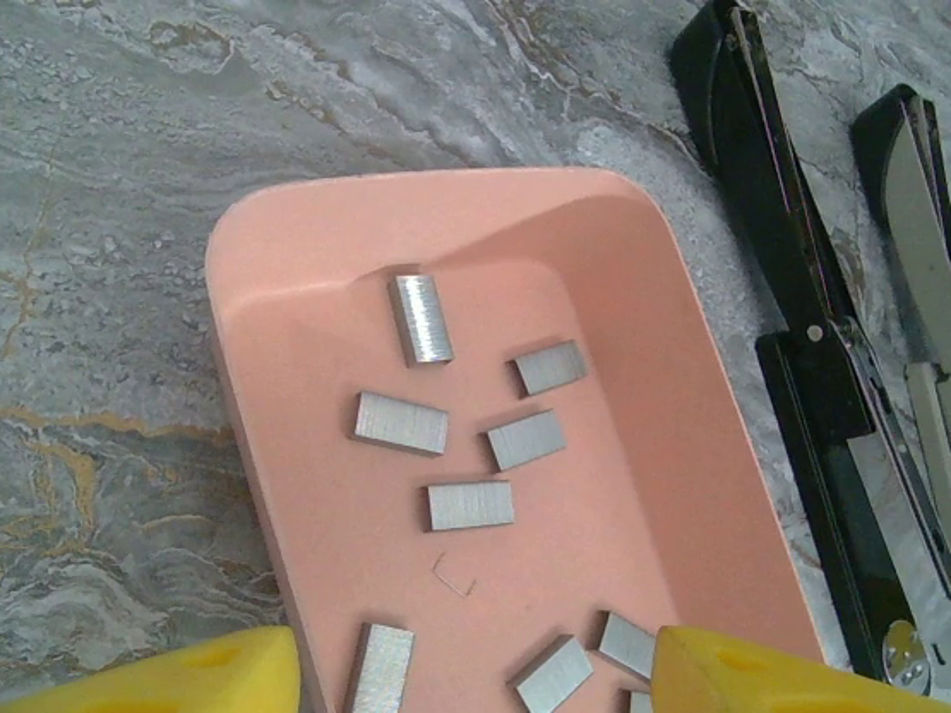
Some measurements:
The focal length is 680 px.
please estimate depth for the staples at <473, 504>
Report lengths in centimetres. Just the number.

18.6

Give your best guess for how wide the staples at <473, 504> is. Report lengths in centimetres. Just the number.

1.2

camera to the orange tray at <278, 395> distance pls
Report lengths in centimetres. Just the number.

17.2

